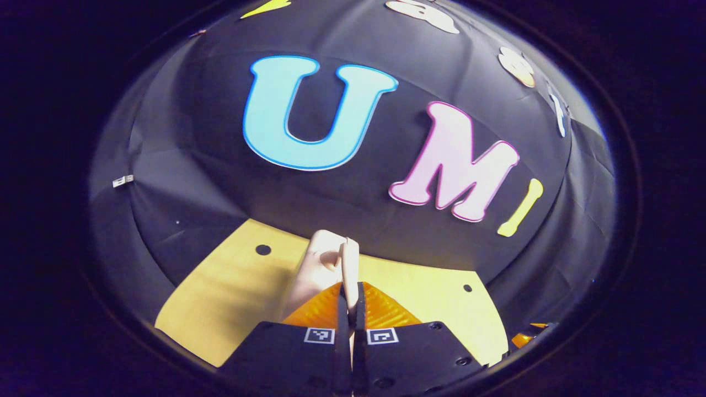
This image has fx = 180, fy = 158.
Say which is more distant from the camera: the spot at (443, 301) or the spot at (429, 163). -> the spot at (443, 301)
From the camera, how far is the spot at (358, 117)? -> 33.6cm
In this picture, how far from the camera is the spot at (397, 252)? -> 60.5cm
